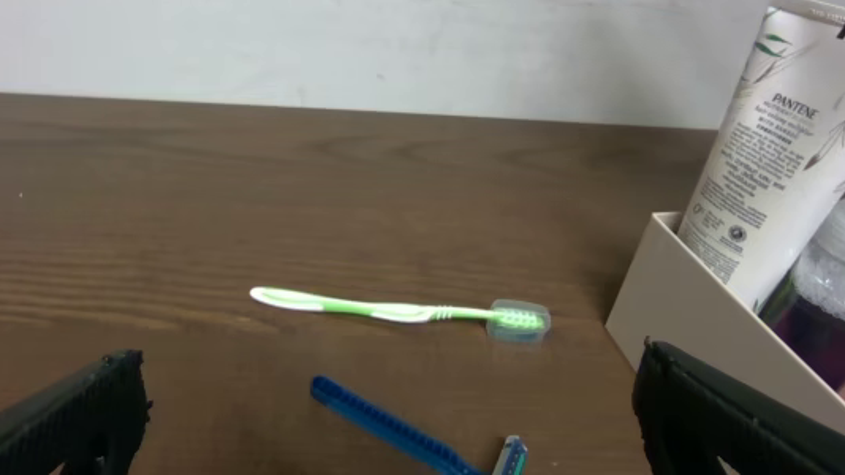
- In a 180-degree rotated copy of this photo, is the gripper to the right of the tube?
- yes
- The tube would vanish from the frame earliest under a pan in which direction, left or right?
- left
